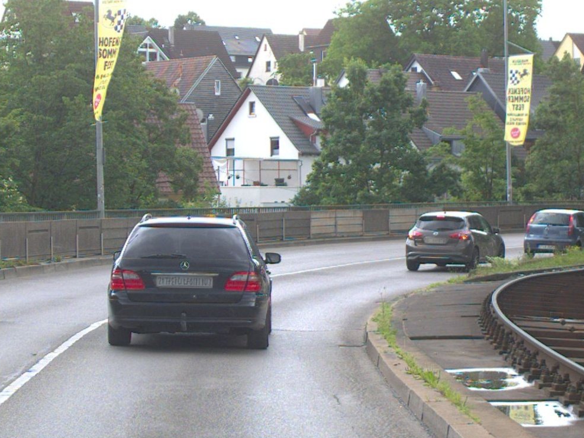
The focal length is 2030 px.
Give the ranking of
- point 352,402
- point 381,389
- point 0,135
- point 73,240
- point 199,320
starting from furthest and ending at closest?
point 0,135, point 73,240, point 199,320, point 381,389, point 352,402

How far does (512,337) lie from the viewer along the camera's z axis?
2196cm

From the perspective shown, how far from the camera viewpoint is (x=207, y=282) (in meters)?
21.2

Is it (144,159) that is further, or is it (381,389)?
(144,159)

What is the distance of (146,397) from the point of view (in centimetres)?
1675

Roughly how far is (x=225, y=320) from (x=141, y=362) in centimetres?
117

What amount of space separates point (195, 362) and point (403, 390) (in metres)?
3.42

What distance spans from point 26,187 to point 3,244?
16.3 meters

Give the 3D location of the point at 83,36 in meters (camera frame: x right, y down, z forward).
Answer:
(-6.80, -5.88, 65.87)

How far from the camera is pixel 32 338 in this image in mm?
23858

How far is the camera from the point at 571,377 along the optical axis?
16.5 metres

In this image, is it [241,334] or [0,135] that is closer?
[241,334]

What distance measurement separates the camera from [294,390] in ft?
58.2

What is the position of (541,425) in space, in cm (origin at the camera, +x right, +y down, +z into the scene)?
(172, 141, 1404)

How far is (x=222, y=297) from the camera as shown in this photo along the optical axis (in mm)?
21197

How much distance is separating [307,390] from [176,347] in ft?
18.3

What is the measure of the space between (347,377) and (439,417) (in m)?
4.61

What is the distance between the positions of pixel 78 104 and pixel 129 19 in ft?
27.5

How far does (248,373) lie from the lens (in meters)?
19.6

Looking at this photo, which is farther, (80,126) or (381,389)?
(80,126)

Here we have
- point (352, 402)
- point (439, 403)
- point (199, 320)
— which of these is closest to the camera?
point (439, 403)

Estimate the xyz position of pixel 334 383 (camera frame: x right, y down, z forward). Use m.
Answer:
(0.39, 1.49, 18.62)

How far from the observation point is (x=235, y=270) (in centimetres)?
2126
